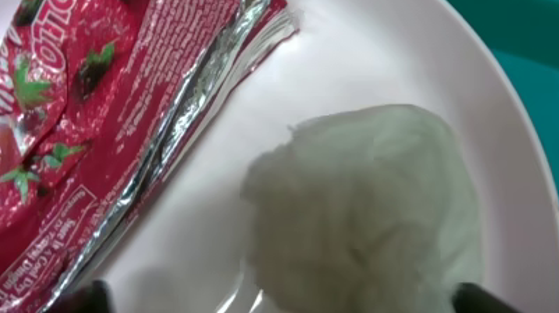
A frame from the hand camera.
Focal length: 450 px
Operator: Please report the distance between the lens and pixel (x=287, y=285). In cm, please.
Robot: 10.8 cm
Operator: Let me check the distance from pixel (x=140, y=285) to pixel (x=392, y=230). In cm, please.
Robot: 6.3 cm
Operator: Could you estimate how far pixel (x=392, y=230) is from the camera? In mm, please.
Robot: 99 mm
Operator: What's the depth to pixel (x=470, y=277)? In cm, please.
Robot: 9.7 cm
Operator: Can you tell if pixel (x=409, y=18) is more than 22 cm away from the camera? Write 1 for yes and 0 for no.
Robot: 0
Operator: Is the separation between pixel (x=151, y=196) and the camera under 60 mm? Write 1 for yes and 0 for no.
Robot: 0
